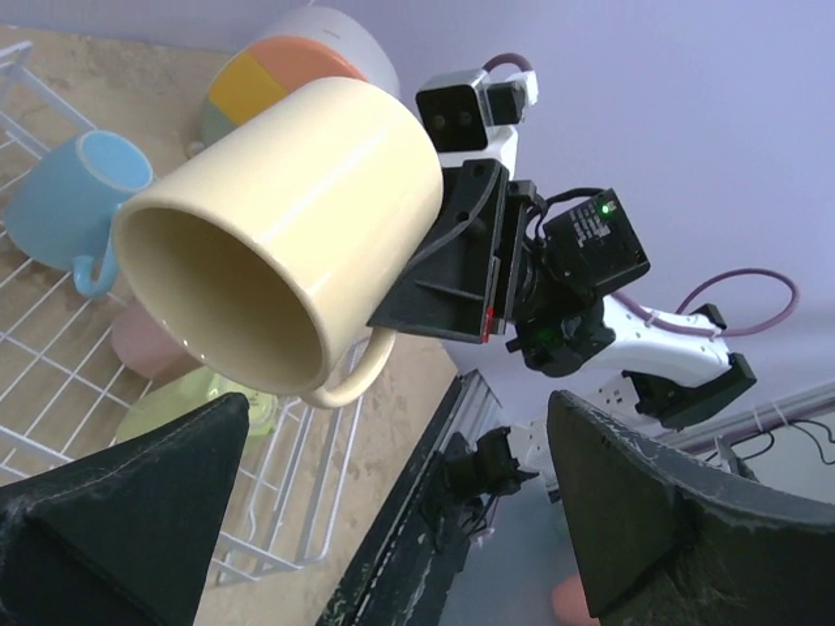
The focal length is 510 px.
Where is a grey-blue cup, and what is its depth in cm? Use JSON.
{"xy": [59, 214], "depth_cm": 38.4}
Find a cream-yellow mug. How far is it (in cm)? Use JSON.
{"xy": [265, 251], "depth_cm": 13.1}
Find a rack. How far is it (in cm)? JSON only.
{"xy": [68, 391], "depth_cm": 42.7}
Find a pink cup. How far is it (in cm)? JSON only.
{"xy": [149, 352], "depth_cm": 42.3}
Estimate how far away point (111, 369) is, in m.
0.47
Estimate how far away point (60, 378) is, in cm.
42.6
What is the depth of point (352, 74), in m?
0.58
